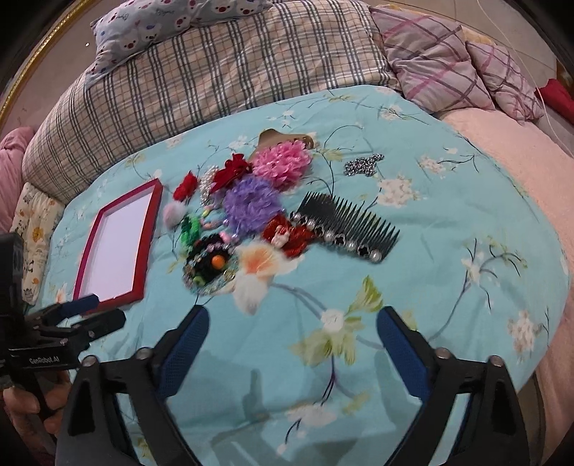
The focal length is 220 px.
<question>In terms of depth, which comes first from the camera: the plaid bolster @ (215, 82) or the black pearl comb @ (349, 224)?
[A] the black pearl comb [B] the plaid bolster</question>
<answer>A</answer>
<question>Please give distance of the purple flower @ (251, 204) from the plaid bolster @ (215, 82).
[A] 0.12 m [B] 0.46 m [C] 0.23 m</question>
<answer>B</answer>
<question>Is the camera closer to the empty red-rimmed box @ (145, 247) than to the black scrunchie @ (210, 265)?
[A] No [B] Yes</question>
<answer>A</answer>
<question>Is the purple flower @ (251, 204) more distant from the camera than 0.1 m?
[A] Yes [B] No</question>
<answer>A</answer>
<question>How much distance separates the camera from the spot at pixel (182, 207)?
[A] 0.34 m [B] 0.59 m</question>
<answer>A</answer>
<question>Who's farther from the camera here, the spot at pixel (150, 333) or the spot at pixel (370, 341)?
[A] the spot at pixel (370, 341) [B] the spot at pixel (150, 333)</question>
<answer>B</answer>
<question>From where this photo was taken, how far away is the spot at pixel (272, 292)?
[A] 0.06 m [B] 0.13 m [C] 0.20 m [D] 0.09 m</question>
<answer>C</answer>
